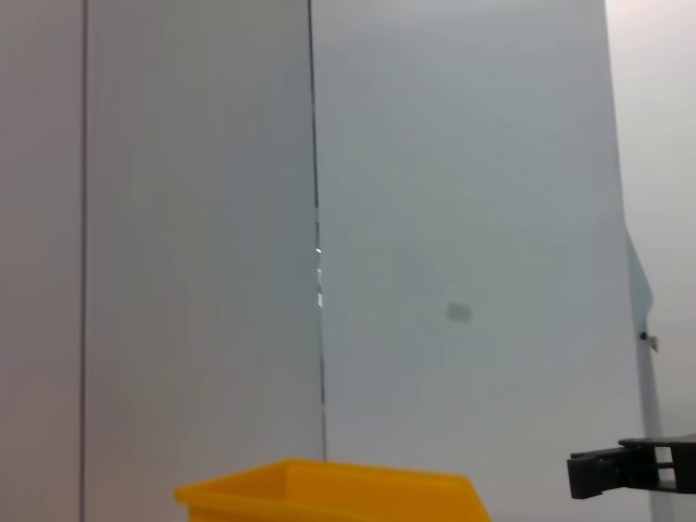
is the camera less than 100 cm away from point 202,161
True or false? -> true
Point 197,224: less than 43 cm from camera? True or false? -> false
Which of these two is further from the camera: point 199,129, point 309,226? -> point 309,226
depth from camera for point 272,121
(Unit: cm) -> approx. 87.4 cm
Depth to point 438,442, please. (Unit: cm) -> approx. 85.3 cm
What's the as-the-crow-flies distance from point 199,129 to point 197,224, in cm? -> approx. 10.8 cm
